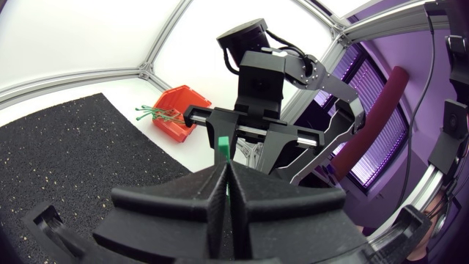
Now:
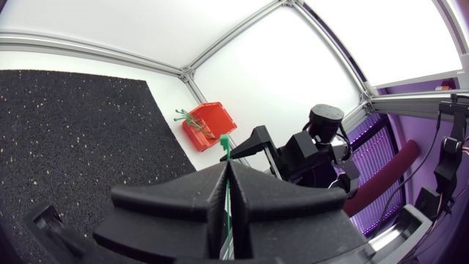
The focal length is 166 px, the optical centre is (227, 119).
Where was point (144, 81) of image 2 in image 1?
[100, 93]
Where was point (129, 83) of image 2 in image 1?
[84, 101]
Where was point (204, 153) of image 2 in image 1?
[184, 143]
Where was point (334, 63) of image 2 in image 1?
[292, 6]
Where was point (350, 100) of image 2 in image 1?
[323, 37]
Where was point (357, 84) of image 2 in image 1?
[324, 20]
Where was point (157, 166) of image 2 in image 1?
[134, 176]
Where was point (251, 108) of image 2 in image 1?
[221, 80]
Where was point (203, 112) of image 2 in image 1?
[171, 101]
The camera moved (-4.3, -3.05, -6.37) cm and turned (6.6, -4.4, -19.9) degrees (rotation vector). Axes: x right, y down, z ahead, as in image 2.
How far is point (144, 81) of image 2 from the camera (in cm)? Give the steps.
Same point in image 1: (100, 93)
Lens distortion: too large to triangulate
Depth by eye ~ 54.6 cm
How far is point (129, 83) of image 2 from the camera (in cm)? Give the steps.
Same point in image 1: (84, 101)
Lens distortion: too large to triangulate
Depth by eye ~ 46.5 cm
